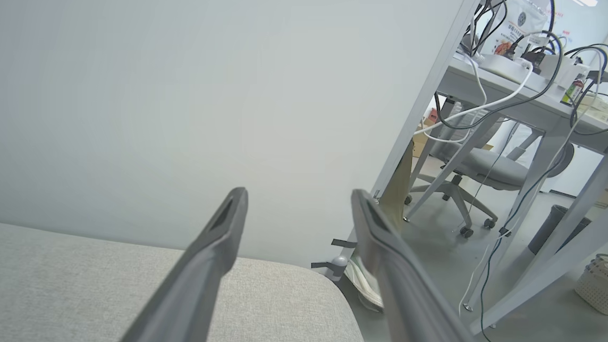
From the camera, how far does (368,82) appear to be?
495 millimetres

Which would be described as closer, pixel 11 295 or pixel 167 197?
pixel 11 295

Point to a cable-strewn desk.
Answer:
[531,106]

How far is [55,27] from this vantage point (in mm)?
393

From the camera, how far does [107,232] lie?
56.5cm

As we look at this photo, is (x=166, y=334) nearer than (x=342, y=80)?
Yes

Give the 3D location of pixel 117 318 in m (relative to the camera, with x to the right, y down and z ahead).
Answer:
(-0.209, 0.166, 0.275)

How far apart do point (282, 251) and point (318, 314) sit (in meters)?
0.271

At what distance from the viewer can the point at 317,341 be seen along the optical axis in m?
0.349

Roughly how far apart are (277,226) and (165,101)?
1.169ft

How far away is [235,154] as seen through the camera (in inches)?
20.75

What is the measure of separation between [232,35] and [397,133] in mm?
366

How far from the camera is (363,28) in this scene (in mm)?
451

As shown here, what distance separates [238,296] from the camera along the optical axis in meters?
0.363

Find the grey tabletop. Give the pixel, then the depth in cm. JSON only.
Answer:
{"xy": [270, 301], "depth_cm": 37.6}

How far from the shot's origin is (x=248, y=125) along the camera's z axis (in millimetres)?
506

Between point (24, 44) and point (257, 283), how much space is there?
559 mm

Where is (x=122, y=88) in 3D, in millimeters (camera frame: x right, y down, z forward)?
(-325, -147, 446)

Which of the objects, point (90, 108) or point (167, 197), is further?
point (167, 197)
